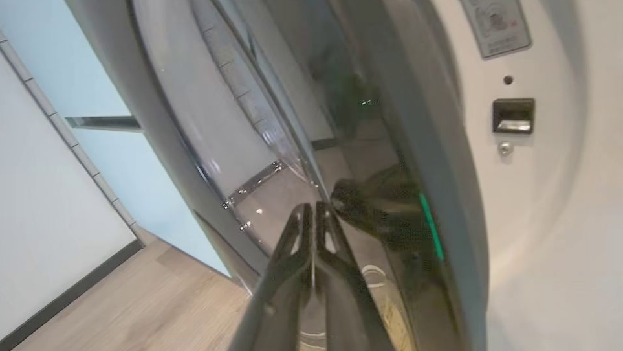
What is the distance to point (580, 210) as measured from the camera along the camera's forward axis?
6.80 inches

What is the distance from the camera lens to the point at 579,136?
15.2 centimetres

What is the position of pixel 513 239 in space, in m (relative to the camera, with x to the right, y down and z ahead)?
(0.138, 0.044, 0.212)

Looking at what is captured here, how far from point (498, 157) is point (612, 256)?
0.282 feet

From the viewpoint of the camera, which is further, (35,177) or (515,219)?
(35,177)

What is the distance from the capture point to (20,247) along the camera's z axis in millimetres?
903

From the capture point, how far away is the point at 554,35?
0.448 feet

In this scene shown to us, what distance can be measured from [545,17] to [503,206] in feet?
0.396

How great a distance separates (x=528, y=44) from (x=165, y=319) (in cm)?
88.4

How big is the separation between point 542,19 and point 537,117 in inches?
2.04

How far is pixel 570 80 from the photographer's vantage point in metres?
0.141

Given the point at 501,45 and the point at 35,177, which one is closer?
the point at 501,45

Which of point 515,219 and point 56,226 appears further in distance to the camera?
point 56,226

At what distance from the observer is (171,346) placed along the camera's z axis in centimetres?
70.5

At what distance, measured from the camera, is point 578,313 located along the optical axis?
21.5cm

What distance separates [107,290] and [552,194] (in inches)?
43.35

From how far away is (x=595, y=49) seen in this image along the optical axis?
13.0 centimetres

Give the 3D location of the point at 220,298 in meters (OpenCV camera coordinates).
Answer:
(-0.221, 0.303, 0.778)

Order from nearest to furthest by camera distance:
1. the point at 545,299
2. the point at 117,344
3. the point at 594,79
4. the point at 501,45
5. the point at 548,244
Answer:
the point at 594,79, the point at 501,45, the point at 548,244, the point at 545,299, the point at 117,344

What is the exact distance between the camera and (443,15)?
17.0 cm

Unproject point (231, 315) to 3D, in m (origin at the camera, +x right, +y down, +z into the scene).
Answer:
(-0.183, 0.322, 0.727)

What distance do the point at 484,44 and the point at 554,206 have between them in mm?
102

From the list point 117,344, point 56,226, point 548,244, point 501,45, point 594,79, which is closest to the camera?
point 594,79
